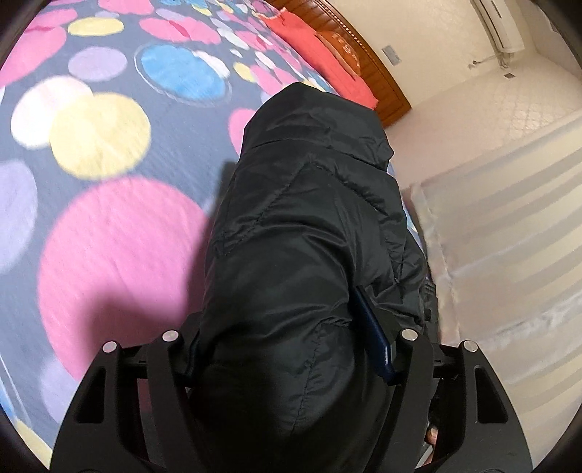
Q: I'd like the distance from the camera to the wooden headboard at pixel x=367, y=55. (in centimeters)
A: around 113.6 centimeters
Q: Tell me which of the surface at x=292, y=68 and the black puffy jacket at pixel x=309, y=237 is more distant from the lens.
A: the surface at x=292, y=68
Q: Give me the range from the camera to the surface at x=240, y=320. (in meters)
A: around 0.081 meters
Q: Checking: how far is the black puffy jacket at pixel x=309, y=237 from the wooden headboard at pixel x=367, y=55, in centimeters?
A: around 172.4 centimeters
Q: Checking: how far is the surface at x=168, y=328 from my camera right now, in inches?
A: around 5.0 inches
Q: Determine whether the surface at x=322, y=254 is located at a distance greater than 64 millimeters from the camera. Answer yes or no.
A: yes
